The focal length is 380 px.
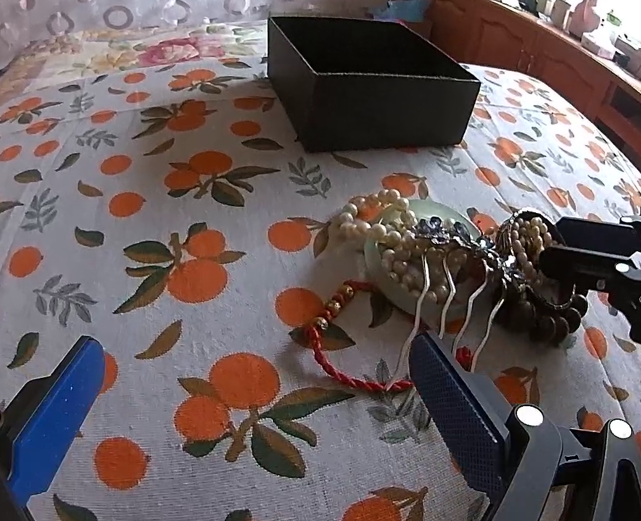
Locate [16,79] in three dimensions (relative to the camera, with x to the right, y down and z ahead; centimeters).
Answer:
(-83.9, -50.5, 72.3)

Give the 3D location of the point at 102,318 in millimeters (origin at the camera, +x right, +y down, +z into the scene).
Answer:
(-95, 27, 148)

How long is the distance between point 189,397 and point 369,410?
7.0 centimetres

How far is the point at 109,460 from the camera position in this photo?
0.365ft

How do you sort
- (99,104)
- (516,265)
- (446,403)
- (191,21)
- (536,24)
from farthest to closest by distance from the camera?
1. (191,21)
2. (536,24)
3. (99,104)
4. (516,265)
5. (446,403)

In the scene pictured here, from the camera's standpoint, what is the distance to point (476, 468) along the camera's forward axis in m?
0.072

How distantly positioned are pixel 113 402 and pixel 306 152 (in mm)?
187

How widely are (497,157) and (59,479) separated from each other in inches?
13.37

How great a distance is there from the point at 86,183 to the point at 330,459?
0.205 metres

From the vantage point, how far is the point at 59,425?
0.228 ft

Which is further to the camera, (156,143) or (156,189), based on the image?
(156,143)

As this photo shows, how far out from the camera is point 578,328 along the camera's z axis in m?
0.181

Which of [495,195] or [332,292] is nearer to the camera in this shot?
[332,292]

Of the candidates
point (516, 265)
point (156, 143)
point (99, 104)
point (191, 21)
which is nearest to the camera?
point (516, 265)

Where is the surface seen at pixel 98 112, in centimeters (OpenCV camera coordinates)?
(-17.7, -12.0, 25.2)

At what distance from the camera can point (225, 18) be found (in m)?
1.738

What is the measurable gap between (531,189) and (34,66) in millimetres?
1256

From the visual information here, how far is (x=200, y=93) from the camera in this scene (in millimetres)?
280

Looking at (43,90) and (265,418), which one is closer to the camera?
(265,418)

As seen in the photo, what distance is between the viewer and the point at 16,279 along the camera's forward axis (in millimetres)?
148

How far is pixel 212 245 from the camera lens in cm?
18.4

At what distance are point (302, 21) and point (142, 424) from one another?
310mm

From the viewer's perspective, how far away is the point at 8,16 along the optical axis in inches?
45.73
